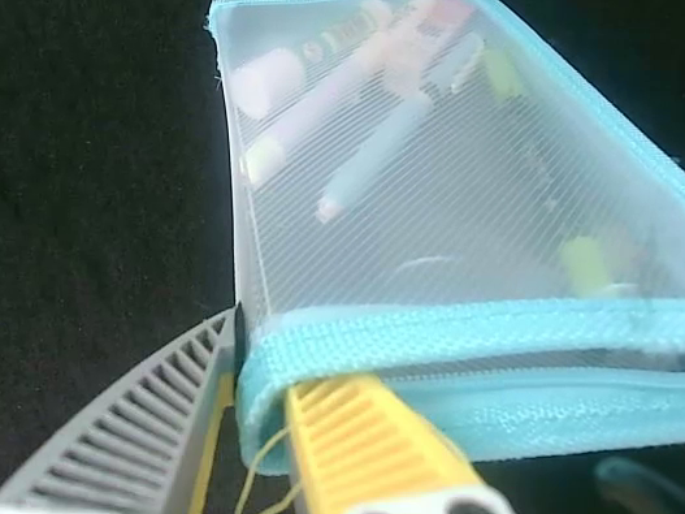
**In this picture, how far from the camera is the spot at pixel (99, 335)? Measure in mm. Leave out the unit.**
329

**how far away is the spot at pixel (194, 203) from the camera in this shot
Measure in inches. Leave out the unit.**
13.0

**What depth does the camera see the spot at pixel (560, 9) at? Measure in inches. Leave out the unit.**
12.7

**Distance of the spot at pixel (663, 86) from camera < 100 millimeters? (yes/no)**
no

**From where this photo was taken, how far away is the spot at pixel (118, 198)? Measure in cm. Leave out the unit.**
33.4

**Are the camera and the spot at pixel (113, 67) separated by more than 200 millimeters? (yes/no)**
yes

